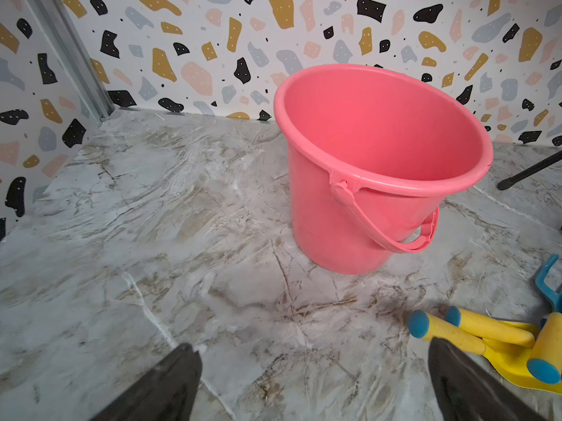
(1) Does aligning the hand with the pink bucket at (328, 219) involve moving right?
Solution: yes
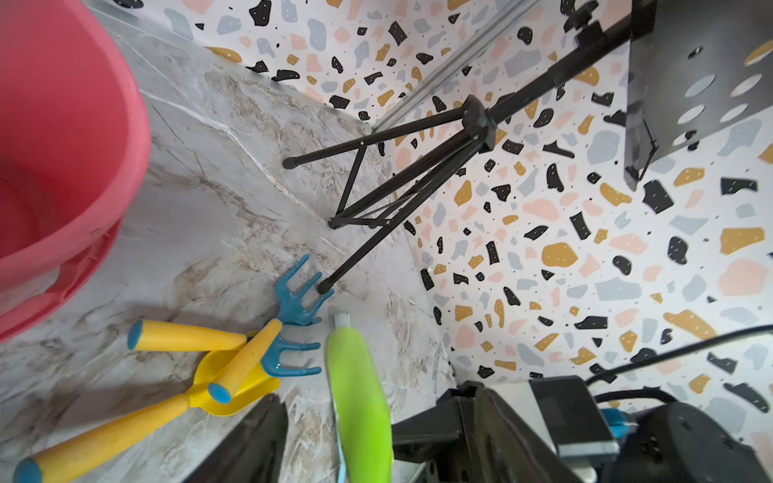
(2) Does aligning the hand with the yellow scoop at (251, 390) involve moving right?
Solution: no
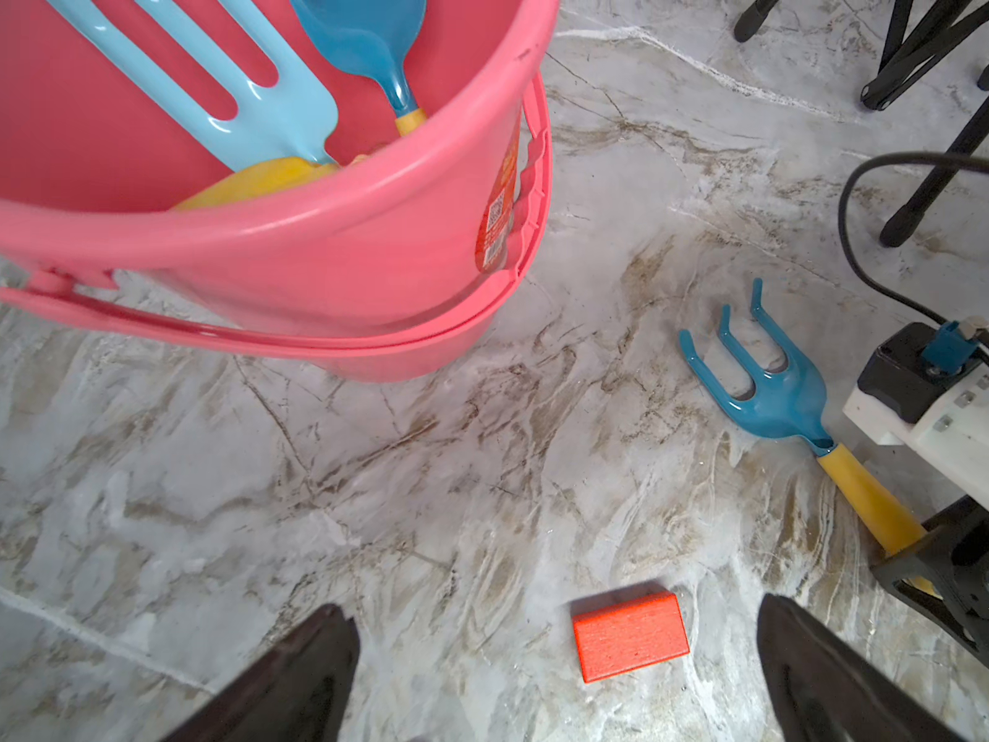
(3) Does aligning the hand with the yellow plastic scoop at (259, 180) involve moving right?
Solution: no
